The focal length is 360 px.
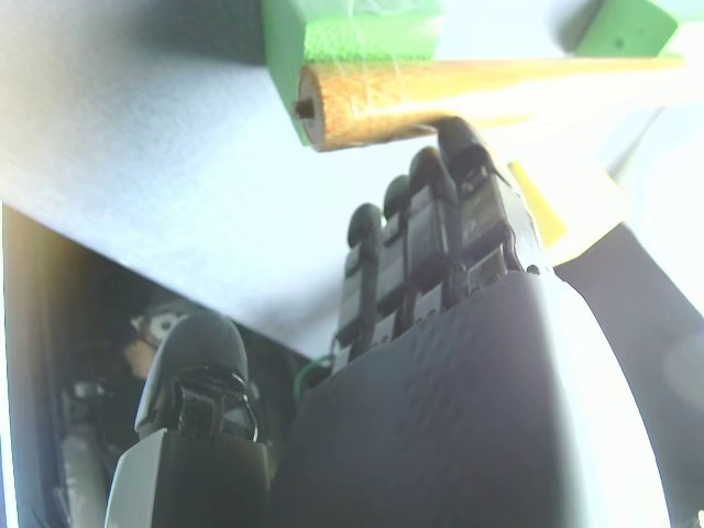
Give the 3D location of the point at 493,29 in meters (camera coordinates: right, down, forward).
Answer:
(0.078, -0.169, 0.242)

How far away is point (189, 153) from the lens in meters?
0.219

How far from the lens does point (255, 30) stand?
17.8cm

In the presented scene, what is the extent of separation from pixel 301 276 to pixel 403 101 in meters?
0.301

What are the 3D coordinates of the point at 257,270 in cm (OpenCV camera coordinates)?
(-12.0, -1.1, 36.7)

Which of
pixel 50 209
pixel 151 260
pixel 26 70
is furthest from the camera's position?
pixel 151 260

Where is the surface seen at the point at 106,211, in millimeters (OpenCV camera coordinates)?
(-171, -44, 228)

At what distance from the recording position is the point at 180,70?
0.586ft

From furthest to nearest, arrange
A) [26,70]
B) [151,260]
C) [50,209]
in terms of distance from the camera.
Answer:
[151,260], [50,209], [26,70]

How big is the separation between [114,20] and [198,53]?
35 millimetres

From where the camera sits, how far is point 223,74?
189 millimetres

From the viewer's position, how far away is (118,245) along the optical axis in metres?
0.257

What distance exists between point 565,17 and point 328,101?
0.240 metres

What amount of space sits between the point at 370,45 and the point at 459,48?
14.2 cm

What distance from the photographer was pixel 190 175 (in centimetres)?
23.3

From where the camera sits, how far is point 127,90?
0.175 meters

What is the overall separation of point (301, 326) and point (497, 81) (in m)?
0.445

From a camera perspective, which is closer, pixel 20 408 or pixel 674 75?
pixel 674 75

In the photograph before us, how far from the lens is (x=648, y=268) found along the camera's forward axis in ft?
1.840

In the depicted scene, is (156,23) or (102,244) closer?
(156,23)

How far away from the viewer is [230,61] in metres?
0.185

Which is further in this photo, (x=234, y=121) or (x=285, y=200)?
(x=285, y=200)

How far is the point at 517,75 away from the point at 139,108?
186mm
